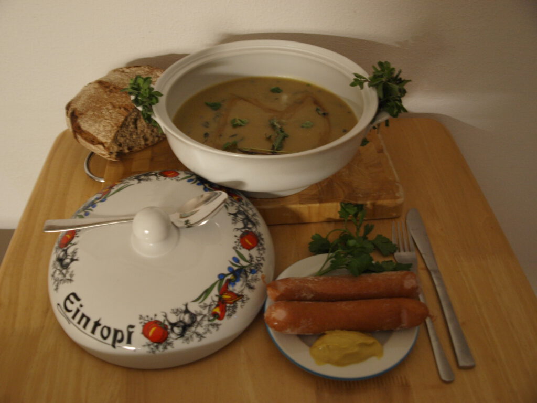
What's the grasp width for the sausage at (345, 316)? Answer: Roughly 2.6 centimeters.
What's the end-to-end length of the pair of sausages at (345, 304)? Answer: 14.8 centimeters.
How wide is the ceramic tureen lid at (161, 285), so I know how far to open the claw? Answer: About 21.5 centimeters across.
